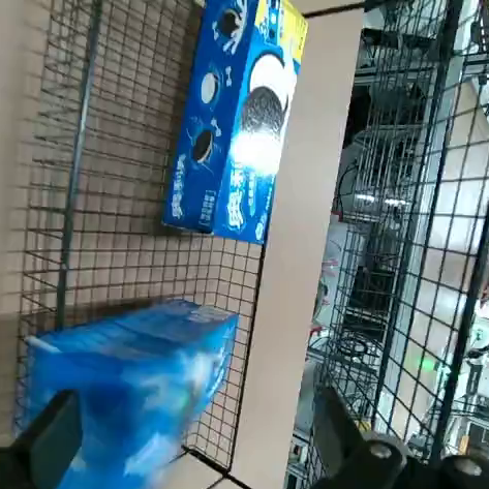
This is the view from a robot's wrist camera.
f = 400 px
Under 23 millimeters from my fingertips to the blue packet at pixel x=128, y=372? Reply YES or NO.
NO
